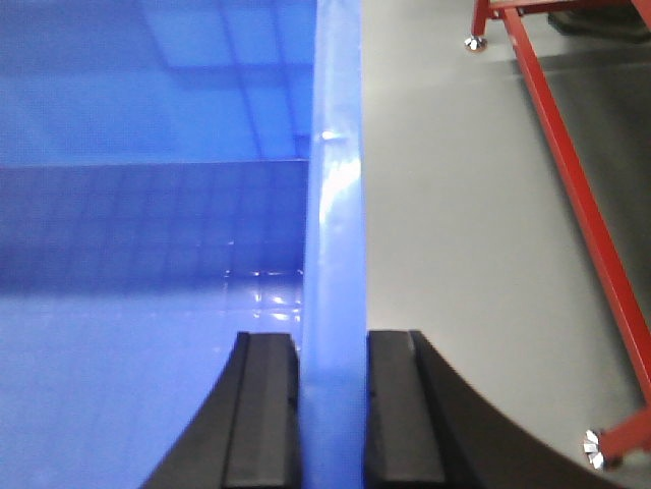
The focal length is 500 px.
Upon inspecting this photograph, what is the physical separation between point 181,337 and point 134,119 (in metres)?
0.136

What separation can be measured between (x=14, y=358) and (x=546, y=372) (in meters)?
1.076

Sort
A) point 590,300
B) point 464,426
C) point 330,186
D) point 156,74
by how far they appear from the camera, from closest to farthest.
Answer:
point 464,426 < point 330,186 < point 156,74 < point 590,300

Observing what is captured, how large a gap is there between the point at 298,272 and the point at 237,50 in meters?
0.137

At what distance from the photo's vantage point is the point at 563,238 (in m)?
1.090

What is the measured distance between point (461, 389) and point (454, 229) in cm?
105.6

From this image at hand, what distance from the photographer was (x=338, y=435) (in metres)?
0.097

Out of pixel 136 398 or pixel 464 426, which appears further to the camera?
pixel 136 398

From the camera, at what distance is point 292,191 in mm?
337

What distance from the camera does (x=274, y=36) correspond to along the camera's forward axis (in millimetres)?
267

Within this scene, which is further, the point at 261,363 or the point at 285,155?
the point at 285,155

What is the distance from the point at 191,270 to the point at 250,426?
21.3cm

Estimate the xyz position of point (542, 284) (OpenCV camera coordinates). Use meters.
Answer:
(0.483, 0.127, 1.120)

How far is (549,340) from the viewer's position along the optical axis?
43.89 inches

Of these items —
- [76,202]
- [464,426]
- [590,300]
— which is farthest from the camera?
[590,300]

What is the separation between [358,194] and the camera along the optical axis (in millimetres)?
135

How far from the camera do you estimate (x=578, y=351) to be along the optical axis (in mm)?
1107

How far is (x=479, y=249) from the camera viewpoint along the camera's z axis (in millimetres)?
1121

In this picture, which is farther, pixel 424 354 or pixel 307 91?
pixel 307 91

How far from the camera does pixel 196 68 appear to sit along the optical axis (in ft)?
0.911

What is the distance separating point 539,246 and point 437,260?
0.221 meters

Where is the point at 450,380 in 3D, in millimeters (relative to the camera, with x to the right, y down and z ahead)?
(23, 28, 91)

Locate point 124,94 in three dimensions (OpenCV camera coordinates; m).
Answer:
(-0.116, -0.077, 0.294)
